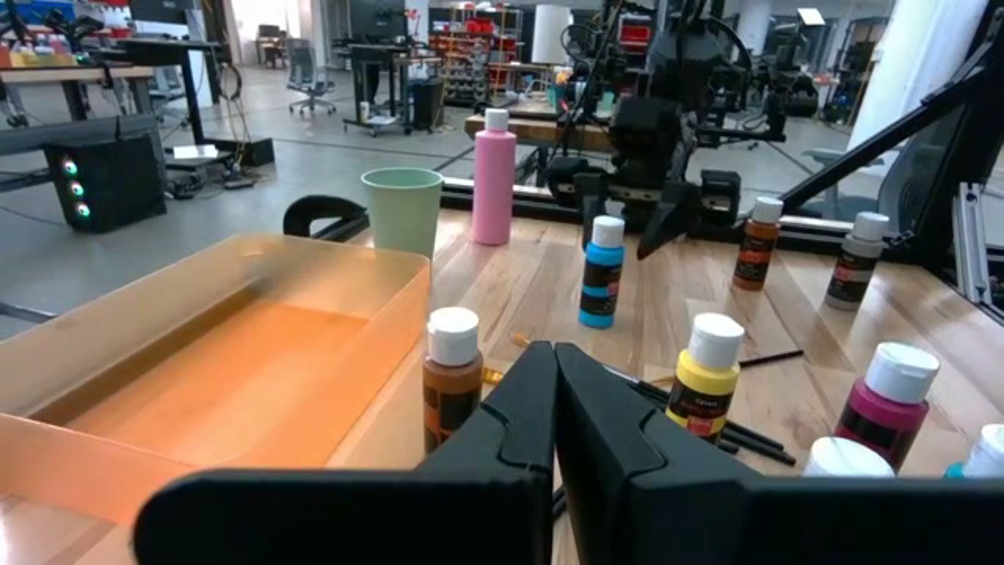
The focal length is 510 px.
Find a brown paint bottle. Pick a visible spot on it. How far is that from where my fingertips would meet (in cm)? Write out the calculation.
Where the fingertips would meet: at (552, 375), depth ≈ 11.0 cm
Brown paint bottle: at (451, 363), depth ≈ 26.5 cm
Forward = object depth − fingertip depth = 26.5 − 11.0 = 15.5 cm
Right of the fingertips ≈ -3.8 cm
Down from the fingertips ≈ 2.1 cm
Straight-line distance = √(forward² + right² + down²) = √(15.5² + (-3.8)² + 2.1²) = 16.1 cm
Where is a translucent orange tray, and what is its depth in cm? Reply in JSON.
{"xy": [217, 368], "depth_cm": 35.7}
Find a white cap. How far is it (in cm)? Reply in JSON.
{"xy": [904, 368], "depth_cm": 25.1}
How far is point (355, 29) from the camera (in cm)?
445.4
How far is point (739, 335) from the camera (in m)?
0.274
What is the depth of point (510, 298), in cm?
47.5
